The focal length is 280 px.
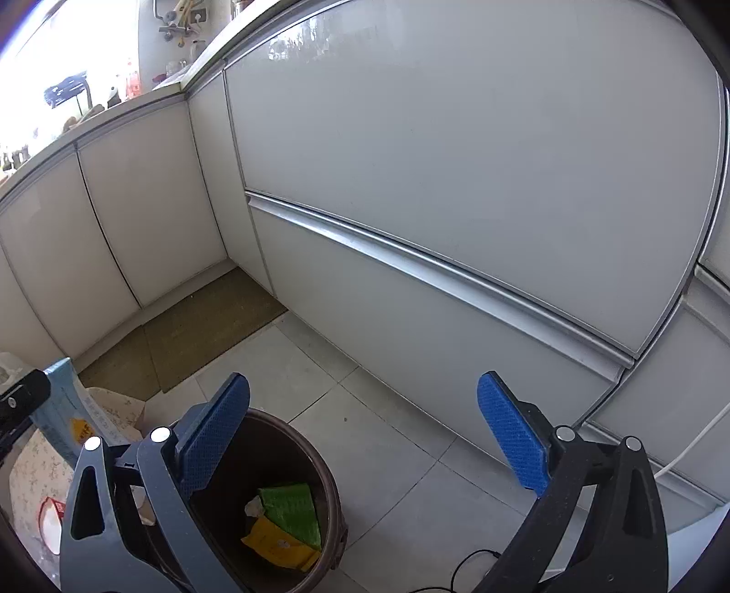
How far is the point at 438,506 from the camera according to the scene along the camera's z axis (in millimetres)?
404

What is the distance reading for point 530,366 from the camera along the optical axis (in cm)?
25.6

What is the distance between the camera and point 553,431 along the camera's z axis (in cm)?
6.4

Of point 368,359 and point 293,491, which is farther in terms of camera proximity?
point 368,359

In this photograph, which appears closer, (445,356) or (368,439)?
(445,356)

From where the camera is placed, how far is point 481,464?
45.6 cm

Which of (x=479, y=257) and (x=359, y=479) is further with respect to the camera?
(x=359, y=479)

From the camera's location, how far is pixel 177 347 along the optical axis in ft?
2.47

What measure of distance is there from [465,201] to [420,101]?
101 millimetres

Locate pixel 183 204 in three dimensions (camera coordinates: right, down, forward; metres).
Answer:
(-0.611, -0.314, 0.769)

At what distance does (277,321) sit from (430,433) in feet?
1.78

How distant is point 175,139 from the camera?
0.64 m

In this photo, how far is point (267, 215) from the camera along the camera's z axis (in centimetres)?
54.1

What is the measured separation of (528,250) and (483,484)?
1.529 ft

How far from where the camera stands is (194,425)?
6.9 centimetres

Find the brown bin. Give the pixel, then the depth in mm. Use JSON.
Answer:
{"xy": [292, 438], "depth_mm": 267}

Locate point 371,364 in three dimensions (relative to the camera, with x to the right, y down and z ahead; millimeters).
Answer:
(12, 128, 533)

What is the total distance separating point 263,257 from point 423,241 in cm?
51.0
